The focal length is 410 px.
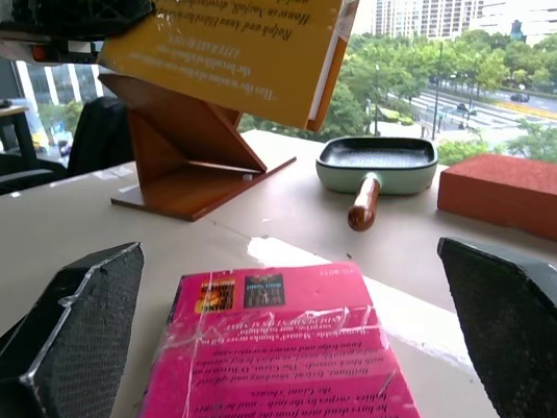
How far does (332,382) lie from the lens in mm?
218

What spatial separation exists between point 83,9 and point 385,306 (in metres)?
0.31

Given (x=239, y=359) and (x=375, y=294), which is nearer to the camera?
(x=239, y=359)

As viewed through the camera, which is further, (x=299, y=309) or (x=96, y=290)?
(x=299, y=309)

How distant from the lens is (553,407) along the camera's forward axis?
0.215 ft

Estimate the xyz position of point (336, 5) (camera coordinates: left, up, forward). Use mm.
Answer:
(-30, 106, 215)

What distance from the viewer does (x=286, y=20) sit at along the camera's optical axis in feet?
0.74

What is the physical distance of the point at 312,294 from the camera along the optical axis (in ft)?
0.97

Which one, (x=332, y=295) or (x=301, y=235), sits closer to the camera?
(x=332, y=295)

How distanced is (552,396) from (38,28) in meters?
0.34

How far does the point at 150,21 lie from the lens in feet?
0.86

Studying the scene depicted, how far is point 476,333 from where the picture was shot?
87mm

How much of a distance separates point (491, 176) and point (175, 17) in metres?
0.36

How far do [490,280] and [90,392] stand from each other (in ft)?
0.25

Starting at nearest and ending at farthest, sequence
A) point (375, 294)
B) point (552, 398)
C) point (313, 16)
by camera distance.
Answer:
point (552, 398)
point (313, 16)
point (375, 294)

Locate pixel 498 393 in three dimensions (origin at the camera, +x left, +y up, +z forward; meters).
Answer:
(-0.041, -0.035, 0.079)

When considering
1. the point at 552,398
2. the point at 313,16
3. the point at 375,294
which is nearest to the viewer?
the point at 552,398

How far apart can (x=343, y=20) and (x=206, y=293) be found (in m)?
0.20

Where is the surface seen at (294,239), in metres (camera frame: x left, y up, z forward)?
(-0.016, -0.032, 0.443)

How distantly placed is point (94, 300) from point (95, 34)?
26.4 cm

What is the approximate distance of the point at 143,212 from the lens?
0.54 m

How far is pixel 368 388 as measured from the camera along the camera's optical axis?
213 mm

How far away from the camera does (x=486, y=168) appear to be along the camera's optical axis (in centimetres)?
47.8
